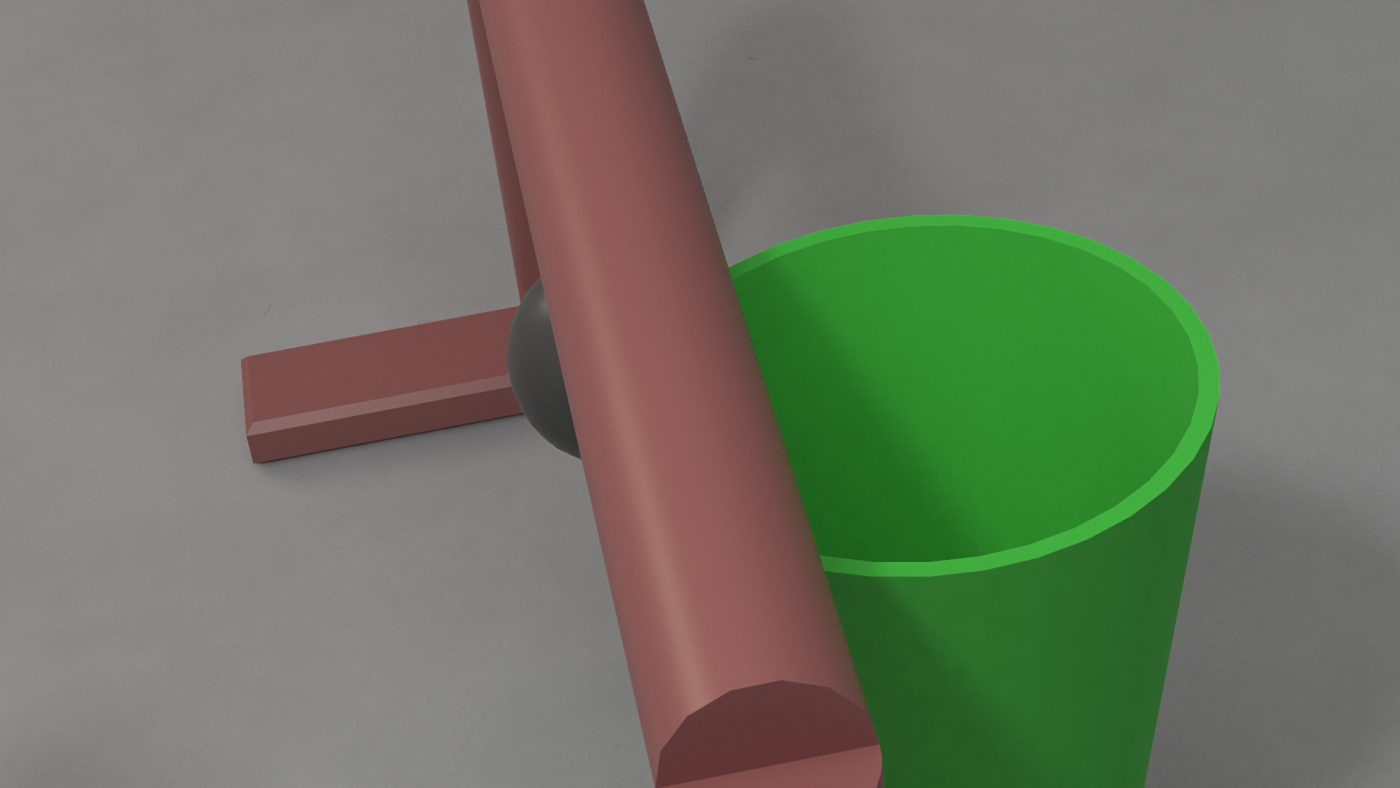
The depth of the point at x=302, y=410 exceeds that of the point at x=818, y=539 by 17.8 cm.
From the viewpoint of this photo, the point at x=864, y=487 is 48.5 cm away.
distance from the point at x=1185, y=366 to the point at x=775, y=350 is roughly 6.8 cm
